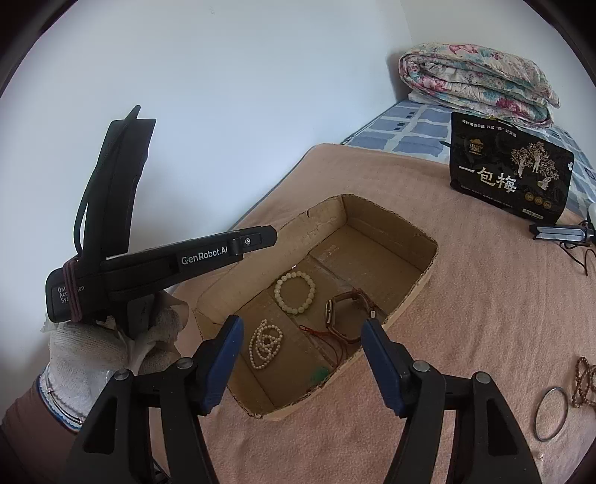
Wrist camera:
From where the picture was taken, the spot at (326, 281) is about 12 in away.
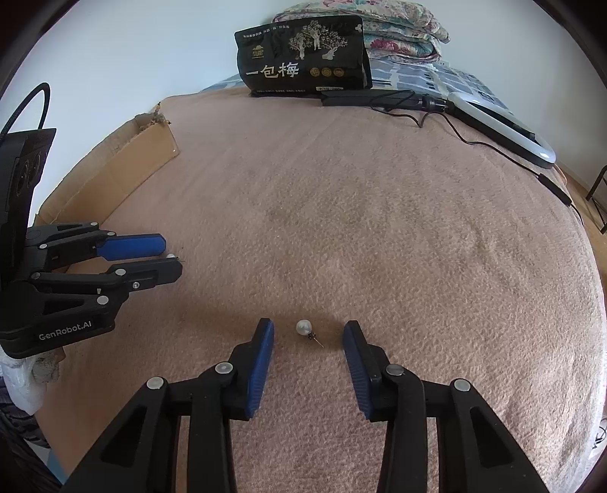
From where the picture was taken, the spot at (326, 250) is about 6 in away.
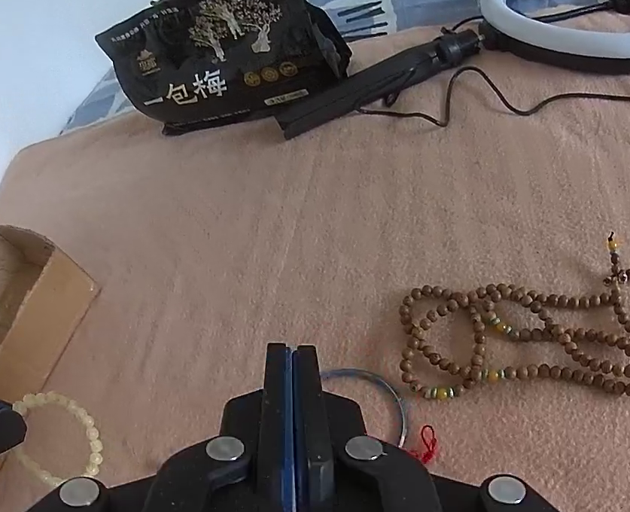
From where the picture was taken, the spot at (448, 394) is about 9 in away.
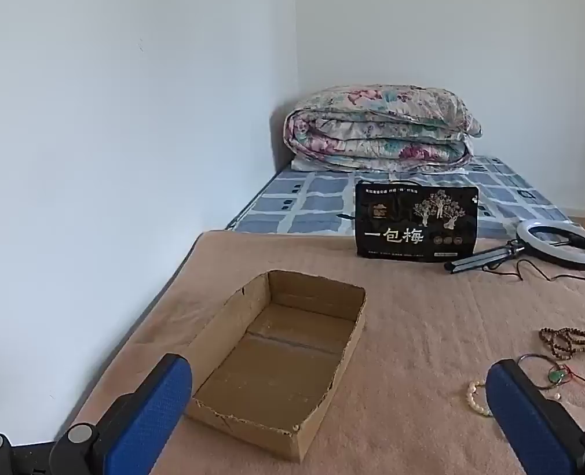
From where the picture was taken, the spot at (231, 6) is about 33 in away.
